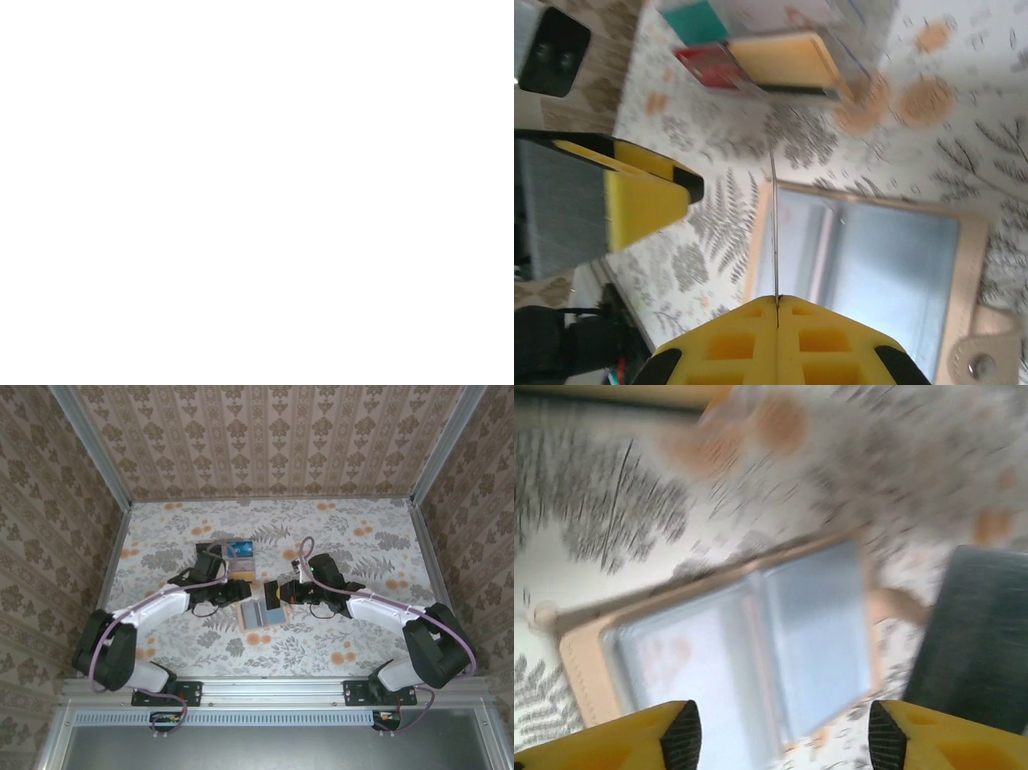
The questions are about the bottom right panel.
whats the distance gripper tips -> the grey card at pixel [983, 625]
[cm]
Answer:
8.0 cm away.
